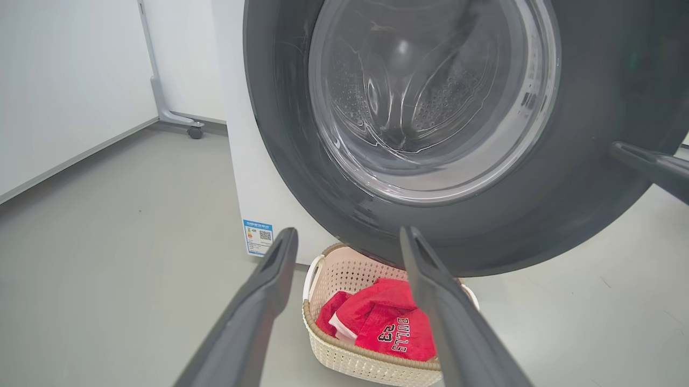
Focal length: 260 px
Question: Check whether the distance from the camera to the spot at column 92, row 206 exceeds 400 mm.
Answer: yes

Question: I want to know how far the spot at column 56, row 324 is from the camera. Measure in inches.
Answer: about 15.3 in

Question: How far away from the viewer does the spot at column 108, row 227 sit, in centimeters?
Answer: about 55.3 cm

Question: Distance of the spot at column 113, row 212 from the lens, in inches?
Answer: about 23.0 in

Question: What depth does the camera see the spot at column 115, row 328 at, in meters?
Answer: about 0.415 m

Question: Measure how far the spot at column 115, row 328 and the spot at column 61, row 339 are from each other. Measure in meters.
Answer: about 0.071 m

